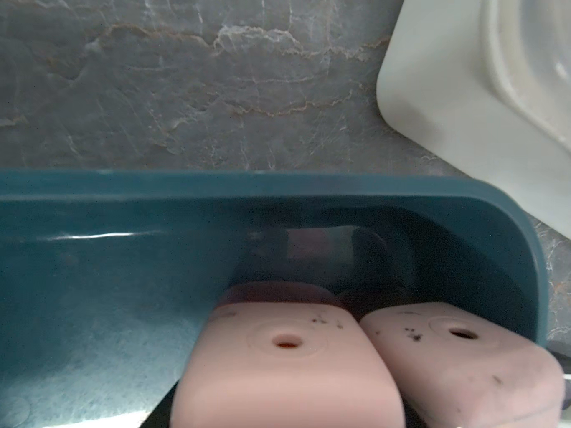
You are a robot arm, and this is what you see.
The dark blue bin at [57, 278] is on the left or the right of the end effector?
Left
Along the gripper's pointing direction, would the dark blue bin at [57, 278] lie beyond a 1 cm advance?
Yes
